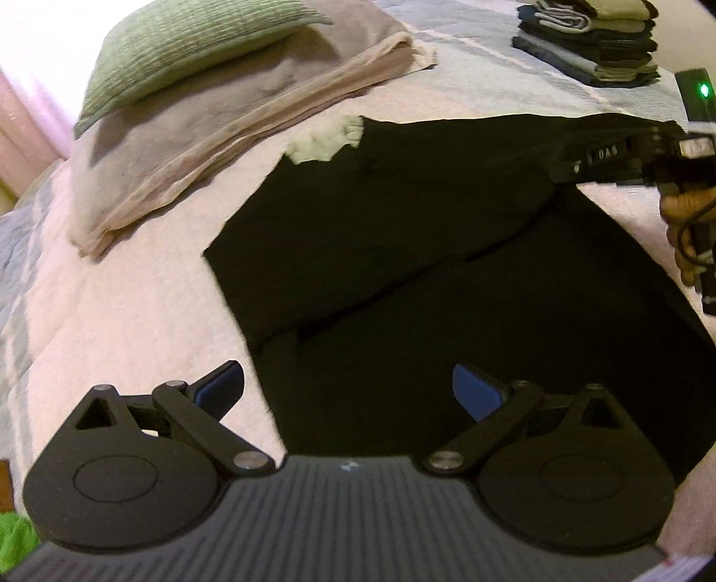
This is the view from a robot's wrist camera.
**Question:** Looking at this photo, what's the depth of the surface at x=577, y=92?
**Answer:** about 17.2 inches

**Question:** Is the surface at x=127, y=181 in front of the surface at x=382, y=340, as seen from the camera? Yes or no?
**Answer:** no

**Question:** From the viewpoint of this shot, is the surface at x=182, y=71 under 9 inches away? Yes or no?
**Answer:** no

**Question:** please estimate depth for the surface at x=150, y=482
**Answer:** about 1.9 inches

